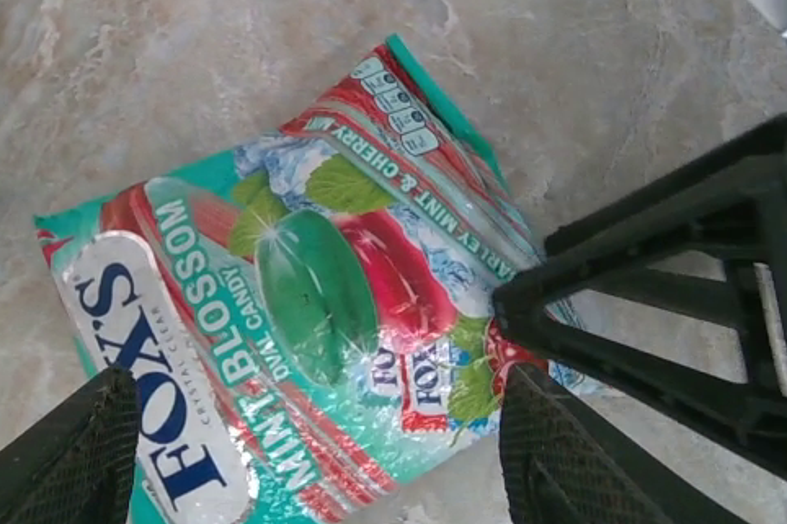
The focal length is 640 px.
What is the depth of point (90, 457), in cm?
7.7
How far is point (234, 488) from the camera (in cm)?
18.6
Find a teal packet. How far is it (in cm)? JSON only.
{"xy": [288, 289], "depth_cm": 18.8}
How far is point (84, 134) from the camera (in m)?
0.245
